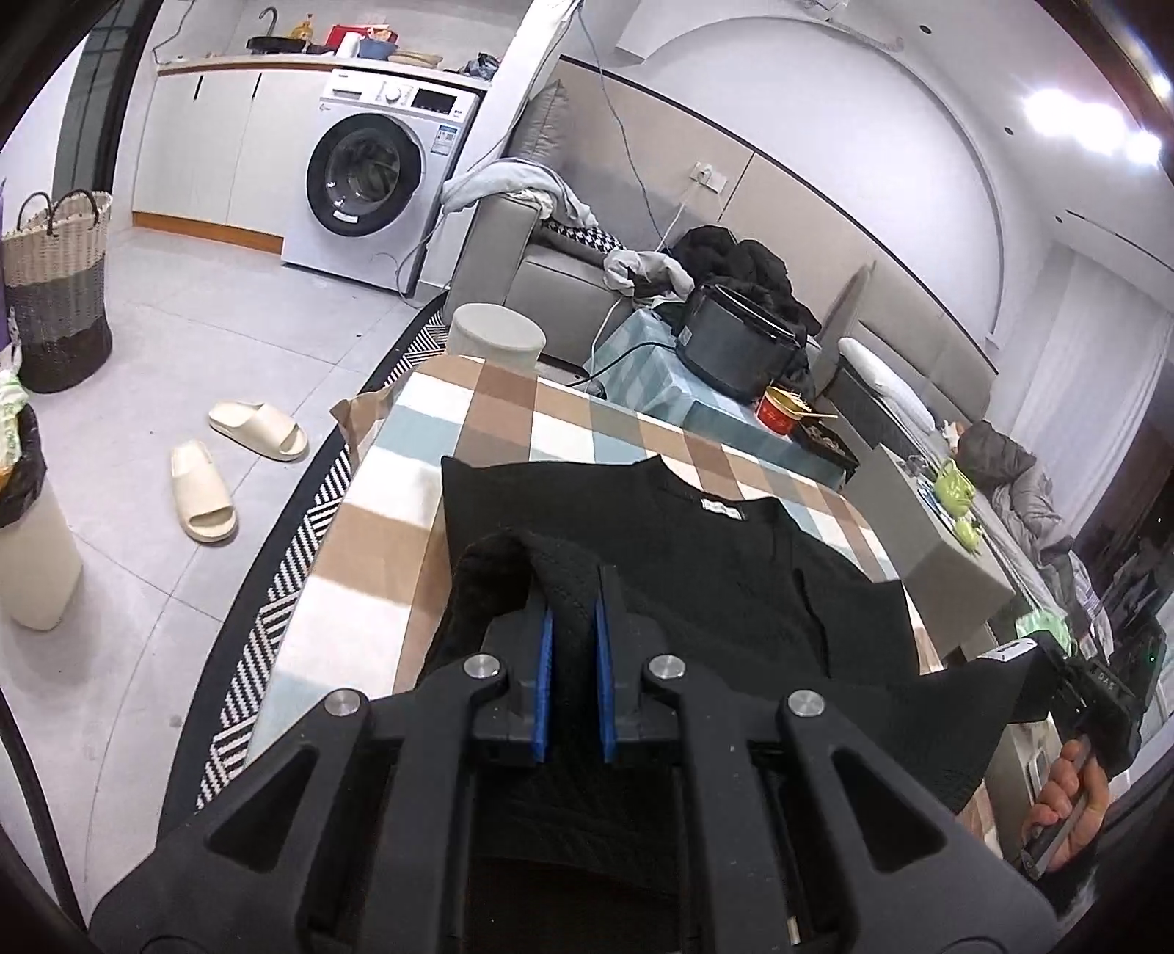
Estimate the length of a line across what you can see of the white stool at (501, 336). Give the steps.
Real size ≈ 29.7 cm
Edges: (451, 324), (543, 347)
Size in pixels = √((543 - 451)² + (347 - 324)²) = 95 px
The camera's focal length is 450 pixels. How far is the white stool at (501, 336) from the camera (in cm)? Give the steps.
Distance from the camera = focal length · real size / size in pixels = 450 · 29.7 / 95 = 140.7 cm
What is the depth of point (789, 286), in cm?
185.7
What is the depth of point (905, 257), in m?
2.133
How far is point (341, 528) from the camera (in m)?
0.299
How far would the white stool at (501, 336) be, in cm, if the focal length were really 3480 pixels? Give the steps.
Distance from the camera = focal length · real size / size in pixels = 3480 · 29.7 / 95 = 1088.0 cm
